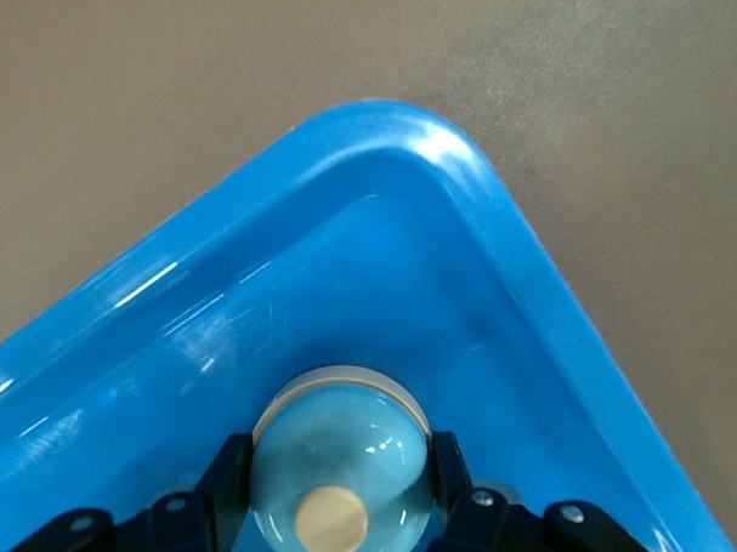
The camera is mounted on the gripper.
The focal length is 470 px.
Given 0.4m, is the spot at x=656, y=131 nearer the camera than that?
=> Yes
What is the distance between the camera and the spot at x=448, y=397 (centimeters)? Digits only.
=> 16.8
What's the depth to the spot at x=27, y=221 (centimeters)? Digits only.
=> 16.9
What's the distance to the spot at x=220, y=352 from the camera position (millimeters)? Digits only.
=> 168
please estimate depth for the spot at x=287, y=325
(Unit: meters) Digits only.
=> 0.166
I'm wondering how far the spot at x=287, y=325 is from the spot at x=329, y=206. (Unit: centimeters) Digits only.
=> 4.6
